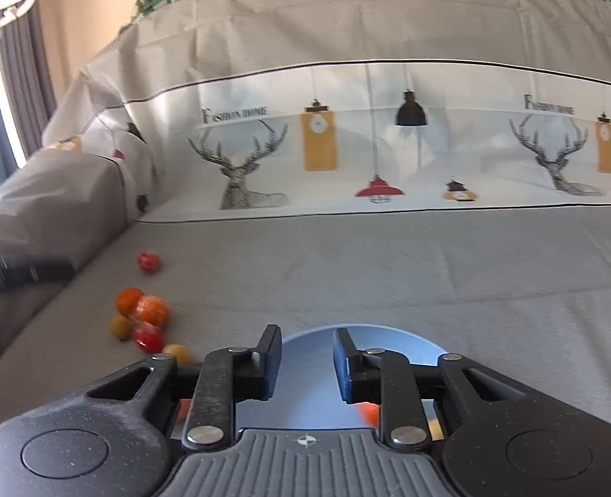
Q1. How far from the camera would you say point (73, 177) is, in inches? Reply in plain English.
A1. Looks like 17.3 in.

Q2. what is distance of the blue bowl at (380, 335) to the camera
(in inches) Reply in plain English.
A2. Somewhere near 11.3 in.

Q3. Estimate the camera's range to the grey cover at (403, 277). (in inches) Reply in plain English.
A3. Close to 15.1 in.

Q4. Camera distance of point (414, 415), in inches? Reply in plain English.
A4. Somewhere near 2.5 in.

